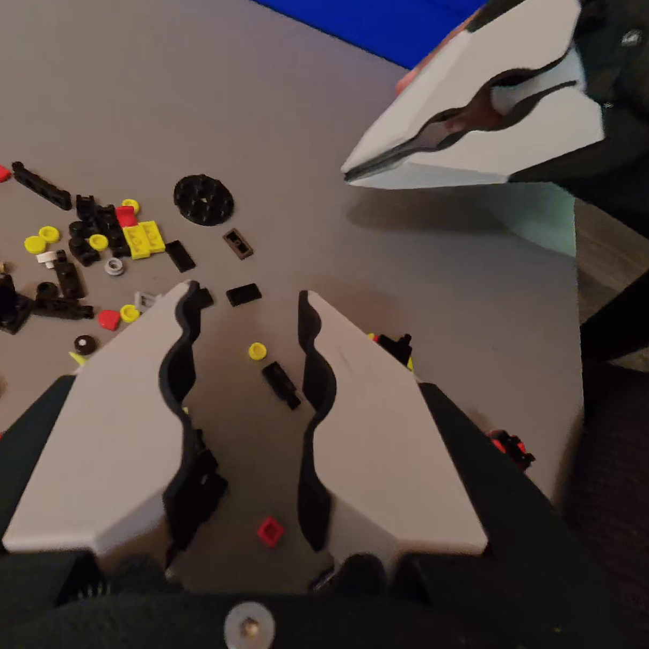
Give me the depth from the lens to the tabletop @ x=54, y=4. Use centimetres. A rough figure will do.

24 cm

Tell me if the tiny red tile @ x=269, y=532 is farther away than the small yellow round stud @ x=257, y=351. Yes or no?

No

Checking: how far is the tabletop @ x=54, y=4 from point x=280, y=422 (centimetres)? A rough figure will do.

28 cm

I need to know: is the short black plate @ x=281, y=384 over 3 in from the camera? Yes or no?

Yes

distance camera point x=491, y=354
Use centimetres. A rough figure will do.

27 cm

